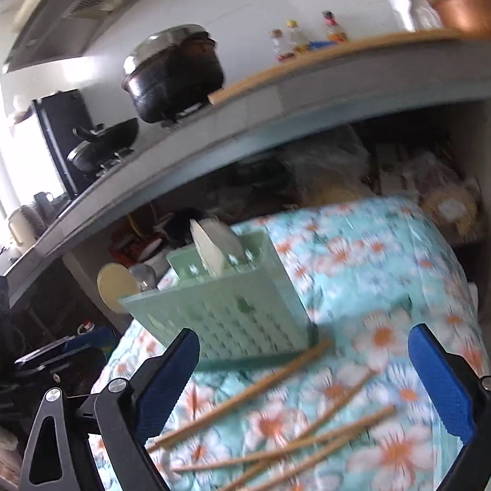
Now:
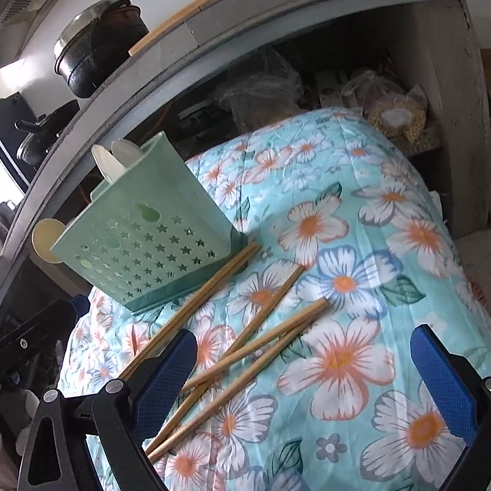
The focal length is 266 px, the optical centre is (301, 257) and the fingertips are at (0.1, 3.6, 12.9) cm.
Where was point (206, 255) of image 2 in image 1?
[285, 345]
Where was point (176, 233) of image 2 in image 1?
[265, 325]
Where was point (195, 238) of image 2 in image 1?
[281, 332]
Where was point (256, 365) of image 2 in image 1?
[328, 449]
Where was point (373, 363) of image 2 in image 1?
[422, 456]
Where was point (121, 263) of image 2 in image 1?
[198, 334]
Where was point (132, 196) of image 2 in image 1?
[233, 289]
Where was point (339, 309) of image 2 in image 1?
[402, 414]
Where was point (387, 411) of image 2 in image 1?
[426, 489]
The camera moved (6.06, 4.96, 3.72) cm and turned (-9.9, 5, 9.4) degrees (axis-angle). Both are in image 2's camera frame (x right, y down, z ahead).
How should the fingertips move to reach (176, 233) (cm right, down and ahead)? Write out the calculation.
In image 1: (265, 325)
Lens distortion: too large to triangulate
Estimated depth ≈ 21.1 cm
Right of the camera ≈ -10.8 cm
Down from the camera ≈ -2.1 cm
From the fingertips = (right, down, depth) − fingertips = (-10.8, -2.1, 21.1) − (0.1, 3.6, 12.9) = (-10.9, -5.7, 8.2) cm
Is that point where the fingertips would close? no
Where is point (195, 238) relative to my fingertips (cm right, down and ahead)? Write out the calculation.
In image 1: (281, 332)
Lens distortion: too large to triangulate
Estimated depth ≈ 22.0 cm
Right of the camera ≈ -9.3 cm
Down from the camera ≈ -1.7 cm
From the fingertips = (right, down, depth) − fingertips = (-9.3, -1.7, 22.0) − (0.1, 3.6, 12.9) = (-9.4, -5.3, 9.1) cm
Is that point where the fingertips would close? no
